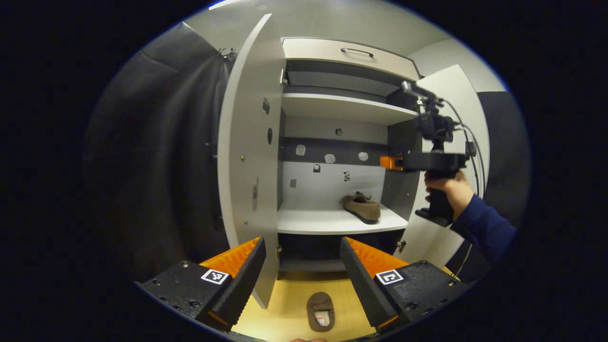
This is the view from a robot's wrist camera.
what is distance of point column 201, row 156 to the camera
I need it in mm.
570

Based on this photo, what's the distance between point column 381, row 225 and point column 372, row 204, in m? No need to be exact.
0.10

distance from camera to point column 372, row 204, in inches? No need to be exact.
18

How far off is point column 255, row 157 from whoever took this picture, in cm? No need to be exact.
23

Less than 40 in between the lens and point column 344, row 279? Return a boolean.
true

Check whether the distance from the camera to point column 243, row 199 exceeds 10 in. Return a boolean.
false

